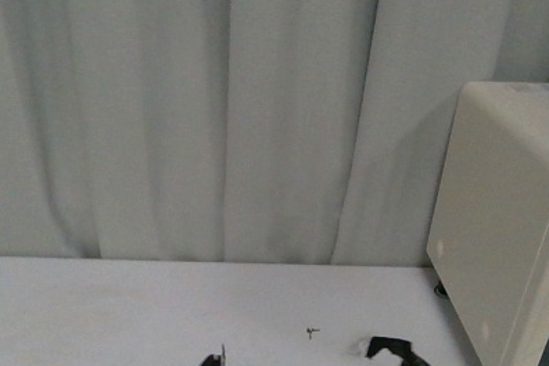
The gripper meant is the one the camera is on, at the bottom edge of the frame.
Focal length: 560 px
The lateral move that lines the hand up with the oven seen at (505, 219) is 17.7cm right.
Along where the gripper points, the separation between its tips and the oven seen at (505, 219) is 28.1cm.
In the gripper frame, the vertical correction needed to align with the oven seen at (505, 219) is 11.8cm down.
